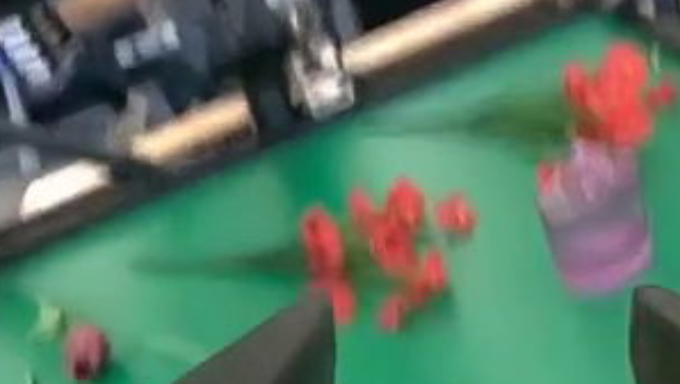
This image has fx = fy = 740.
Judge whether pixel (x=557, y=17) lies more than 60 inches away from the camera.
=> No.
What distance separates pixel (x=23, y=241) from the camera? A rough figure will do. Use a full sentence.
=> The camera is separated from pixel (x=23, y=241) by 33 inches.
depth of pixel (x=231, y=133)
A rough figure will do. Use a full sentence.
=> Pixel (x=231, y=133) lies at roughly 34 inches from the camera.
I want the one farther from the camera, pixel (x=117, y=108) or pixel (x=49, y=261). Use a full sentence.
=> As for pixel (x=117, y=108) and pixel (x=49, y=261), the farther away is pixel (x=117, y=108).
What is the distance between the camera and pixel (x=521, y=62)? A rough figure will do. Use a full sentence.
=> From where the picture was taken, pixel (x=521, y=62) is about 30 inches away.
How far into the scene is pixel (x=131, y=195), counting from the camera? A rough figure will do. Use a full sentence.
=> The scene depth at pixel (x=131, y=195) is 33 inches.
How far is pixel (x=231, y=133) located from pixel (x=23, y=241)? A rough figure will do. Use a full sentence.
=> In the real scene, pixel (x=231, y=133) and pixel (x=23, y=241) are separated by 10 inches, point to point.
